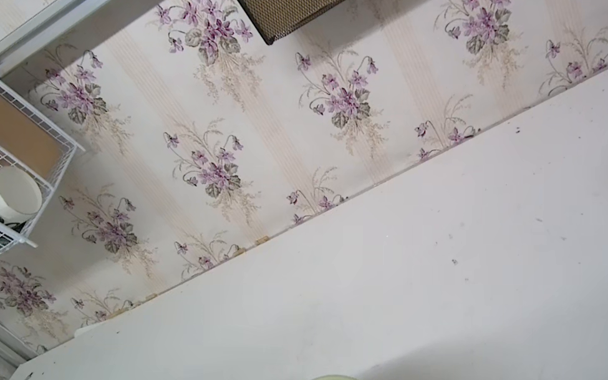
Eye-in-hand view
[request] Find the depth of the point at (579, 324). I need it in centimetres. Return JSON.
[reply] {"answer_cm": 28.9}
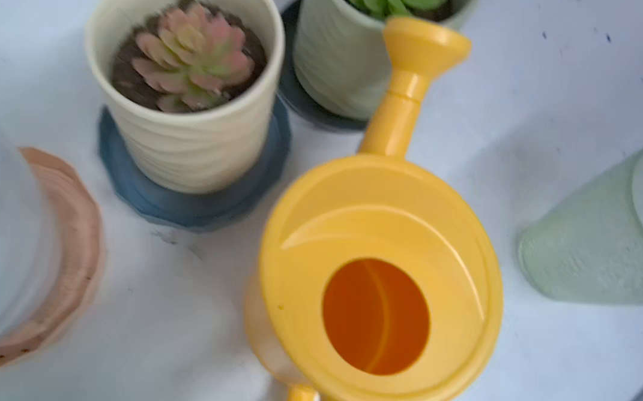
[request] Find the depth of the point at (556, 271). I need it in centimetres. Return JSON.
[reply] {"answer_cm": 28.3}
